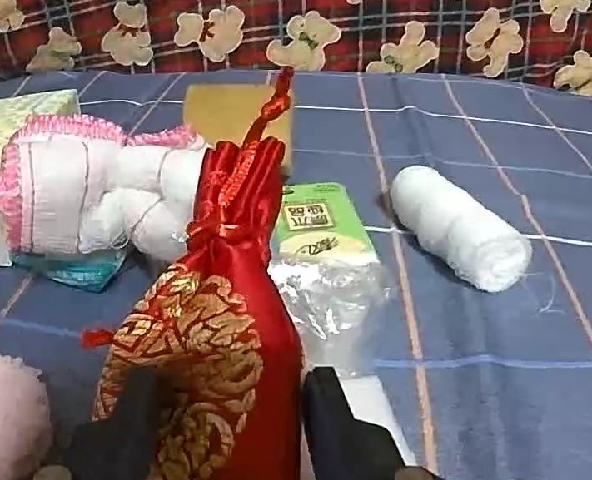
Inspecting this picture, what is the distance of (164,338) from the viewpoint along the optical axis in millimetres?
122

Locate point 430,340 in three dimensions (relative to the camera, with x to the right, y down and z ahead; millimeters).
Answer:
(56, 41, 204)

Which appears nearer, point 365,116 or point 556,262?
point 556,262

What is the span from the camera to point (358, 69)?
1.697 feet

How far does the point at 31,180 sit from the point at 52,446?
96mm

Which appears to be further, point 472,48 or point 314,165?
point 472,48

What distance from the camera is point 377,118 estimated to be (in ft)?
1.324

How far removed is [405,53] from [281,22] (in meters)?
0.133

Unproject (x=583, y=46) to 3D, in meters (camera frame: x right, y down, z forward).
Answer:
(0.325, -0.212, 0.475)

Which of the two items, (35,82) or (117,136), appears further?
(35,82)

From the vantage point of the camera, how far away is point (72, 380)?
17.8cm

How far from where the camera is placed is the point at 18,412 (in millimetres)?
136

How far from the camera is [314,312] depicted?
0.157m

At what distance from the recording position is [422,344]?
20.2 cm

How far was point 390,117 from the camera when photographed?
1.332ft

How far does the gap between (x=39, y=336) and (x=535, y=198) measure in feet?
0.964

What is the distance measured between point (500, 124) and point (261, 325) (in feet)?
1.211

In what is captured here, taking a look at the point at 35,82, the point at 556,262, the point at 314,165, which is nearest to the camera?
the point at 556,262

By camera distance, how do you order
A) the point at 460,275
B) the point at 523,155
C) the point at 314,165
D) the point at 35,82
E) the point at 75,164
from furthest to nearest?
1. the point at 35,82
2. the point at 523,155
3. the point at 314,165
4. the point at 460,275
5. the point at 75,164

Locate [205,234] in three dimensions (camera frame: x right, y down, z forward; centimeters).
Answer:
(-2.4, -0.2, 13.7)

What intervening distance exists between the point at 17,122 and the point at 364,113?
0.268m

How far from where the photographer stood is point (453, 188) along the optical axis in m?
0.253

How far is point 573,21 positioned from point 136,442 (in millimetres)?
569
